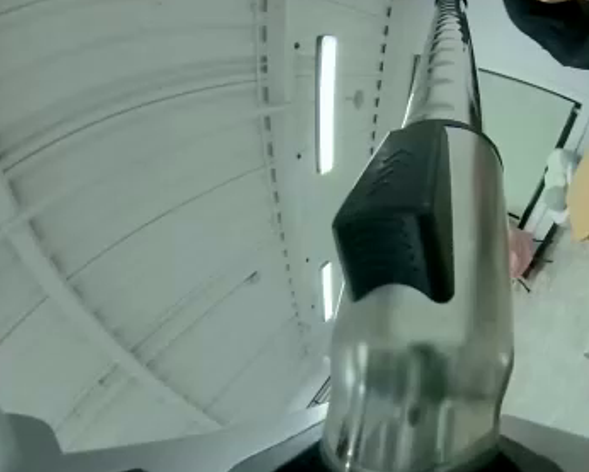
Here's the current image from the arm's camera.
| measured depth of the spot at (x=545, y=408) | 0.91 m |
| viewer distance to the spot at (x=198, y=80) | 1.72 m |
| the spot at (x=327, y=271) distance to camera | 3.31 m |
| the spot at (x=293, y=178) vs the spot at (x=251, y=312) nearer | The spot at (x=293, y=178) |
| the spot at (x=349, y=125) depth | 3.15 m |
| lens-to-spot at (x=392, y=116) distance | 3.39 m |
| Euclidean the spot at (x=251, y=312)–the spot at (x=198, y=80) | 2.27 m |
